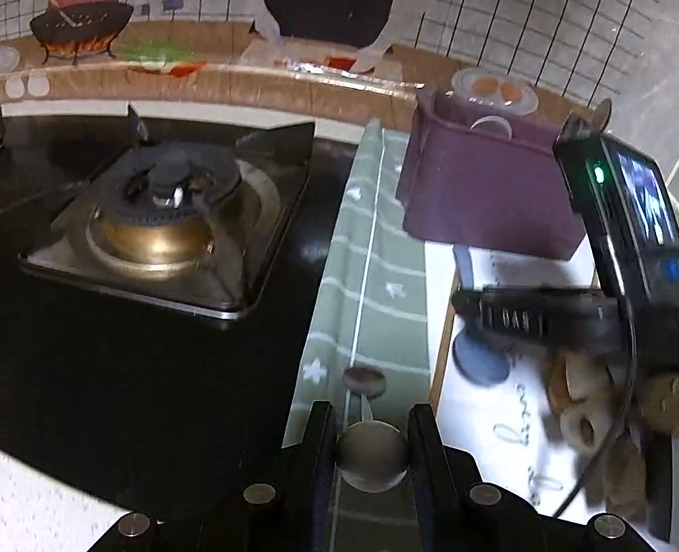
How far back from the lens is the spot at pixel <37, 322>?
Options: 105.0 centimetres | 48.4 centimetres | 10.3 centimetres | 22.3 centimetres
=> 22.3 centimetres
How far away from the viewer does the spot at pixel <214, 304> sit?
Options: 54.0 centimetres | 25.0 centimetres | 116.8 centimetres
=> 25.0 centimetres
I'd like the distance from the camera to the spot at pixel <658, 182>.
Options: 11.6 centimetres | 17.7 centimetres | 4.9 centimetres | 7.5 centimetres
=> 17.7 centimetres
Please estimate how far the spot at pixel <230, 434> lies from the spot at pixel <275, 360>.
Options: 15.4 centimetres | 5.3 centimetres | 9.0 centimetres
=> 5.3 centimetres
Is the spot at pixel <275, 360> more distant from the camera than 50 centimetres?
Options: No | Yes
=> No
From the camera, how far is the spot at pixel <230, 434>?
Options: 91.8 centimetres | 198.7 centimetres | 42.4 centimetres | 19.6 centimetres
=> 19.6 centimetres
